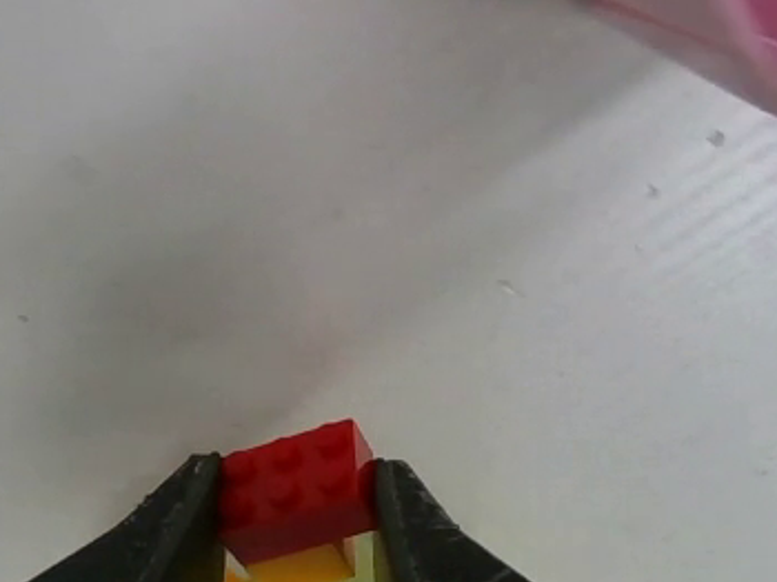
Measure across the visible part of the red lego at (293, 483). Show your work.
Actual size ≈ 1.7 cm
Edge pixels: (282, 441), (310, 546)
Size in pixels = √((310 − 282)² + (546 − 441)²) = 109 px
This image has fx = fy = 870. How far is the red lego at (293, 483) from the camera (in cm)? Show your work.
Depth = focal length × actual size ÷ size in pixels = 870 × 1.7 ÷ 109 = 13.6 cm
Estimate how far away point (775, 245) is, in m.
0.157
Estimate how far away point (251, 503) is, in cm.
13.9
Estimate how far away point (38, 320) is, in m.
0.171
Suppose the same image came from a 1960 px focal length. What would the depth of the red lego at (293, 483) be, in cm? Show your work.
Depth = focal length × actual size ÷ size in pixels = 1960 × 1.7 ÷ 109 = 30.6 cm
